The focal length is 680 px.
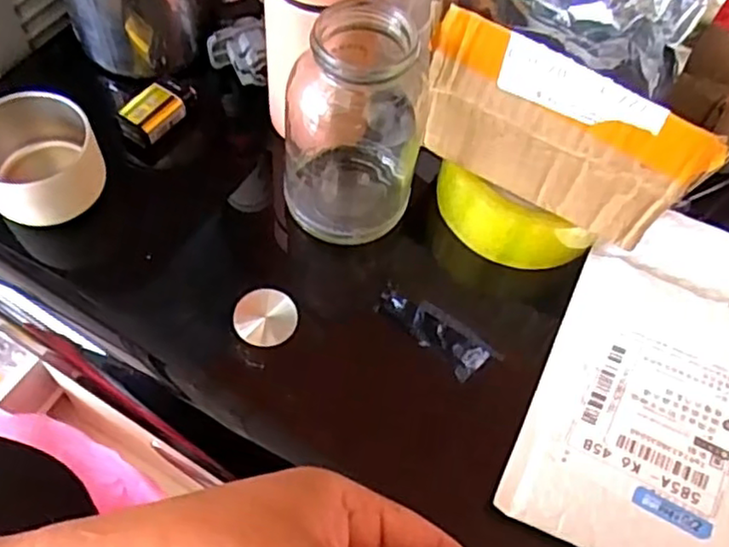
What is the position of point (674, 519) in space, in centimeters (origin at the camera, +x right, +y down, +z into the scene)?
(14.3, 11.4, 31.6)

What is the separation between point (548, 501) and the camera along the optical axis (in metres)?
0.322

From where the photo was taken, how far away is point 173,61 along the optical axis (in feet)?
1.472

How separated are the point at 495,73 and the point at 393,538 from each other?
0.695 ft

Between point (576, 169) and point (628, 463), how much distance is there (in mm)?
144

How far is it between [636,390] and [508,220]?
4.38 inches

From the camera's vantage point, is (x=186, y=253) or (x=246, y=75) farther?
(x=186, y=253)

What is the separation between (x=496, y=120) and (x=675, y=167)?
8.4cm

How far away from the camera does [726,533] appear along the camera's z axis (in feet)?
1.030

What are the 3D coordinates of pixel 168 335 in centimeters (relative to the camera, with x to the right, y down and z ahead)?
(-25.7, 8.1, 88.3)

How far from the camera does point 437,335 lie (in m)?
0.542

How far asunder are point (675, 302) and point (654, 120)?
131 mm

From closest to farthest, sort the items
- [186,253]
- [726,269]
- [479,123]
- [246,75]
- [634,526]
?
1. [634,526]
2. [479,123]
3. [726,269]
4. [246,75]
5. [186,253]

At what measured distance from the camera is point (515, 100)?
32.6 centimetres

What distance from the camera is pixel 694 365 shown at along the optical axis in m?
0.360

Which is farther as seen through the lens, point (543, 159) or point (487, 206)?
point (487, 206)

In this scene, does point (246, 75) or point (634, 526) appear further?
point (246, 75)

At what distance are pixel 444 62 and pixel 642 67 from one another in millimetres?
90

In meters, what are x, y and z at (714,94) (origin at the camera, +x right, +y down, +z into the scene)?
(0.181, -0.092, 0.360)

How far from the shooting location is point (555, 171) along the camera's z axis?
1.132 ft

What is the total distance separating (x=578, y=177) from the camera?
0.338 m

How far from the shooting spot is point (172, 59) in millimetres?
448

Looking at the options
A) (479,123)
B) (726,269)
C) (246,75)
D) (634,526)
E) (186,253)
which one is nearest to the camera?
(634,526)
